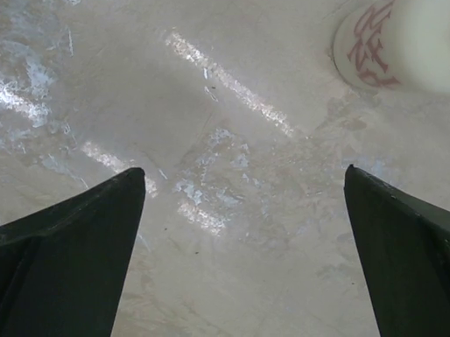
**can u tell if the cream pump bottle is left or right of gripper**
Right, as far as I can tell.

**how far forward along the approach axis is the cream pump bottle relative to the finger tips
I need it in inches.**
3.9 in along the approach axis.

